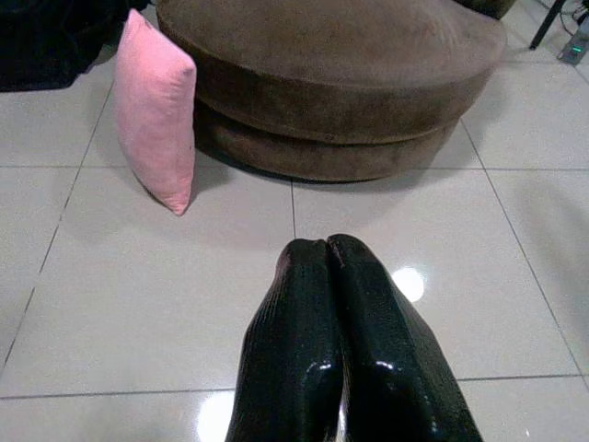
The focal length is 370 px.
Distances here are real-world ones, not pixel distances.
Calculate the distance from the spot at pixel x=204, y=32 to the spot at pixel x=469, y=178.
0.760 meters
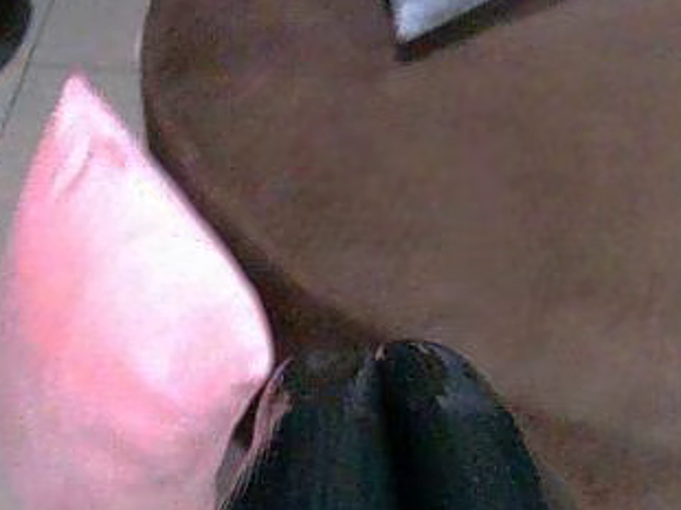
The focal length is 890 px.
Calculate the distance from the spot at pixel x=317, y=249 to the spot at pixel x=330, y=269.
0.015 meters
